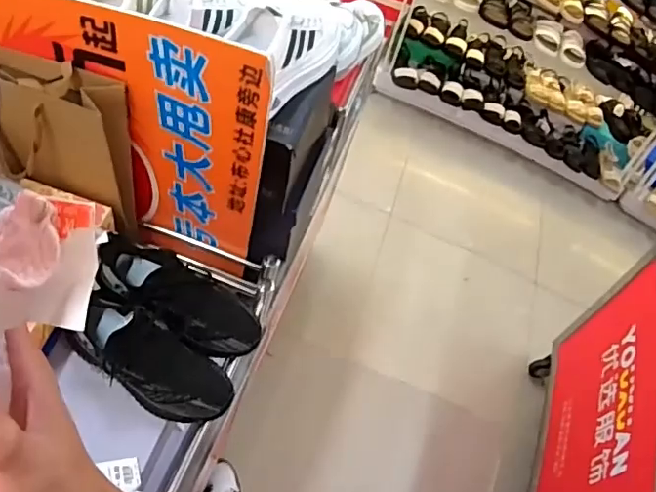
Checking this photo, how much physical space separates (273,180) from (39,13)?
341mm

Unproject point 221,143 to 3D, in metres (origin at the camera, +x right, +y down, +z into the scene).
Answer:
(-0.118, -0.119, 0.680)

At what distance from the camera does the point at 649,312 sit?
142.2 cm

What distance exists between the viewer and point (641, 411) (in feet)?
4.049

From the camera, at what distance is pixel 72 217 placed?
21.7cm

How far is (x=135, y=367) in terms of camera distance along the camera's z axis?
0.685m

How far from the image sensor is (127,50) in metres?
0.602

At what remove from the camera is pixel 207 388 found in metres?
0.704

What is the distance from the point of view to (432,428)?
1734 mm

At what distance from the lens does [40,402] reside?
225 mm

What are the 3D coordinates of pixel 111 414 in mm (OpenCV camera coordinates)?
(-272, 212, 704)

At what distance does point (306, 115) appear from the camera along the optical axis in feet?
2.378

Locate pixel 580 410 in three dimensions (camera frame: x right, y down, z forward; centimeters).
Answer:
(74.5, 42.9, 157.2)

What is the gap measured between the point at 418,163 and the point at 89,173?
1850 mm
